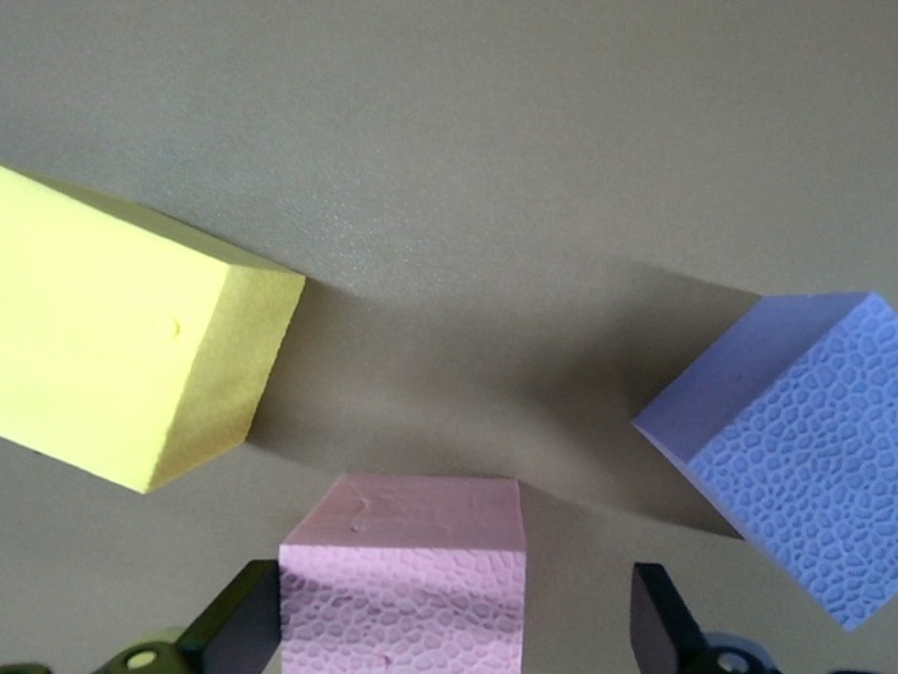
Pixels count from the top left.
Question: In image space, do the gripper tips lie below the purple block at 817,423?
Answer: Yes

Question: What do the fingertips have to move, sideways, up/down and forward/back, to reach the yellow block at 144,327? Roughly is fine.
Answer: 7 centimetres to the left, 7 centimetres up, 2 centimetres back

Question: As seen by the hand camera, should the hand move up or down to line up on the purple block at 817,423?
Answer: Up

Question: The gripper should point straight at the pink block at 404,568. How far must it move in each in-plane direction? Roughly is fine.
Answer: 1 centimetre to the left, 2 centimetres up

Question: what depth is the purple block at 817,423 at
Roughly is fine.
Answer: Roughly 14 centimetres

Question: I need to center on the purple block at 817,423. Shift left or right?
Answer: Right

